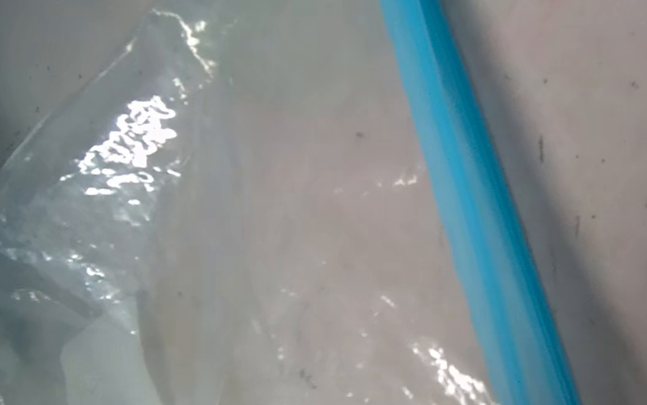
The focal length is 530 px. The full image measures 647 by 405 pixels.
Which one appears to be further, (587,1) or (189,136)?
(189,136)

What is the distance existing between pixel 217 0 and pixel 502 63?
101 millimetres

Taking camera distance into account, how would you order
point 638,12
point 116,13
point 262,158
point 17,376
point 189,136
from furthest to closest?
1. point 17,376
2. point 116,13
3. point 189,136
4. point 262,158
5. point 638,12

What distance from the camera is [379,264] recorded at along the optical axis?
0.13 metres

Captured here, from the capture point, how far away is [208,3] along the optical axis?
190 millimetres

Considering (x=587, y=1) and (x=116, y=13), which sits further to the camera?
(x=116, y=13)

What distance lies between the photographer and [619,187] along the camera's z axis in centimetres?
9.3

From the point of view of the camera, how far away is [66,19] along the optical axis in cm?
25.4

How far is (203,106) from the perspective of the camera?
7.39 inches

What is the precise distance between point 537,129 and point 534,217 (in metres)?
0.02

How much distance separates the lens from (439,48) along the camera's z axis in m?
0.12

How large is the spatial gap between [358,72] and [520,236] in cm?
6.0

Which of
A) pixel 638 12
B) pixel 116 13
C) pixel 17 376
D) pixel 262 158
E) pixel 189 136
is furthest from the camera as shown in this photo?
pixel 17 376

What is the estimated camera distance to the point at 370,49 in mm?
141

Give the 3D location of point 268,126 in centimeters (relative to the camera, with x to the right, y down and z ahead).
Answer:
(-1.2, -1.8, 16.6)

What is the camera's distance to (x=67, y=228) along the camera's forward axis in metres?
0.24

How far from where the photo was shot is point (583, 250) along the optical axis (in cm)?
9.7

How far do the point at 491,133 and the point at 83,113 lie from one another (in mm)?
171

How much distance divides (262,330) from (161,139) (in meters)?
0.07

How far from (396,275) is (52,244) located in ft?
0.53

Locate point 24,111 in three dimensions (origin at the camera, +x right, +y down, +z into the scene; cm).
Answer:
(-11.1, -3.1, 27.5)

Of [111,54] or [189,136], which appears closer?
[189,136]

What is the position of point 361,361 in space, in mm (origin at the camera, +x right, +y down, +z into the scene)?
(10, 37, 136)
